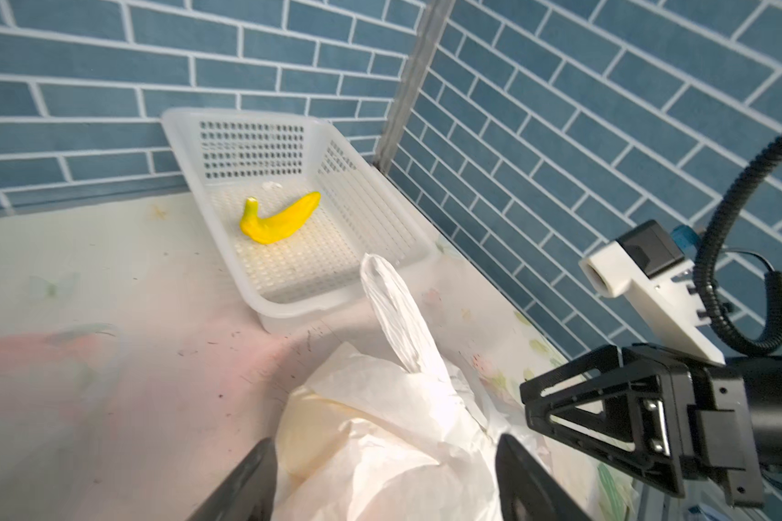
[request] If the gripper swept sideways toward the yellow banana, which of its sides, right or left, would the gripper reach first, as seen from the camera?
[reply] right
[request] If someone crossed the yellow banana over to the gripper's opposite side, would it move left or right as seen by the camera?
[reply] right
